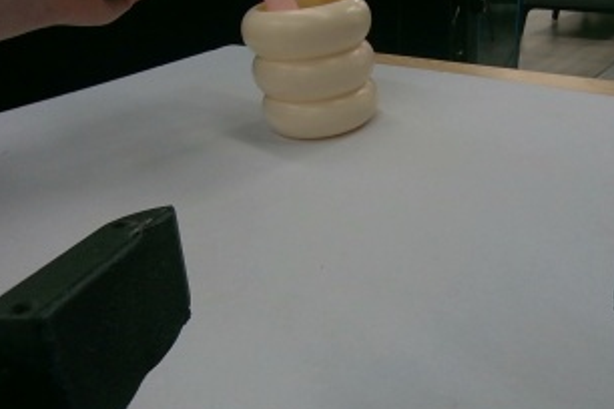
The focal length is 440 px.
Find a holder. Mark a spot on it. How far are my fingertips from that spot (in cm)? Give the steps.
Where the fingertips would meet: at (405, 253), depth ≈ 11.2 cm
Holder: at (314, 63), depth ≈ 32.8 cm
Ahead = object depth − fingertip depth = 32.8 − 11.2 = 21.6 cm
Right of the fingertips ≈ -5.1 cm
Down from the fingertips ≈ -13.1 cm
Distance = √(ahead² + right² + down²) = √(21.6² + (-5.1)² + (-13.1)²) = 25.8 cm
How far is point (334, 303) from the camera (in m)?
0.208
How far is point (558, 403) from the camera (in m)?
0.155
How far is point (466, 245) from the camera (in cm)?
23.3
